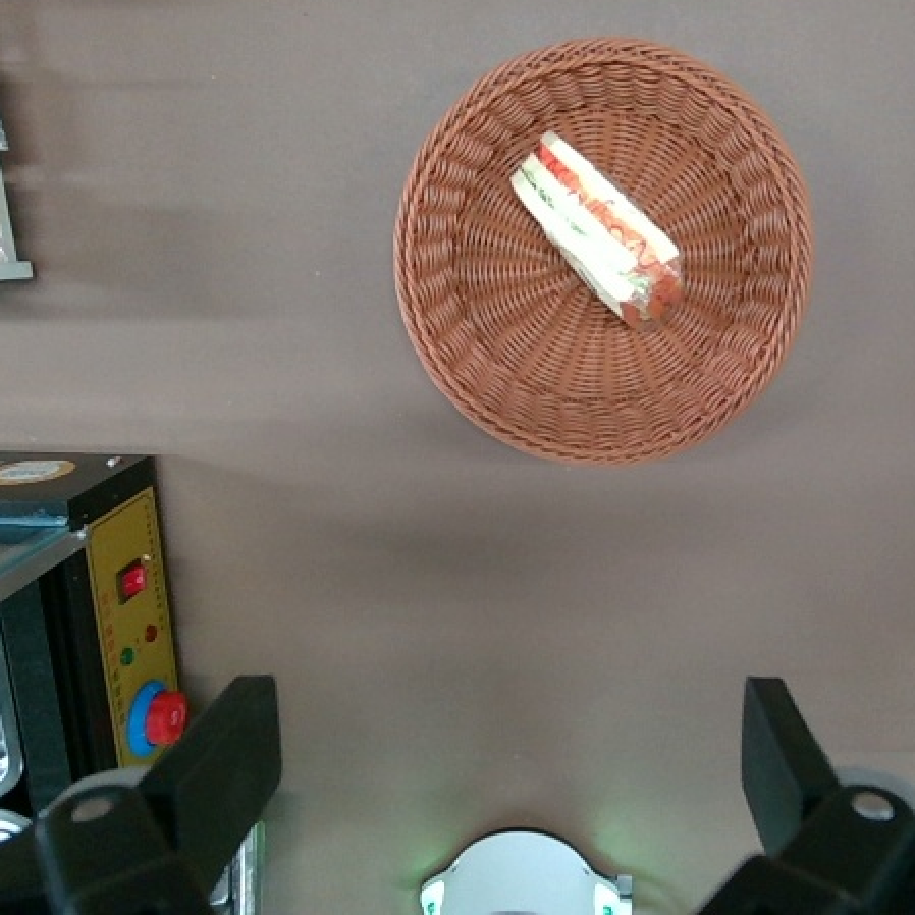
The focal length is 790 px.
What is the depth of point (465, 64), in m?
0.572
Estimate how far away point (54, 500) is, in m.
0.534
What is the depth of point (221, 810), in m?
0.124
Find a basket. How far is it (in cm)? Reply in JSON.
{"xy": [514, 339], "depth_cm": 61.2}
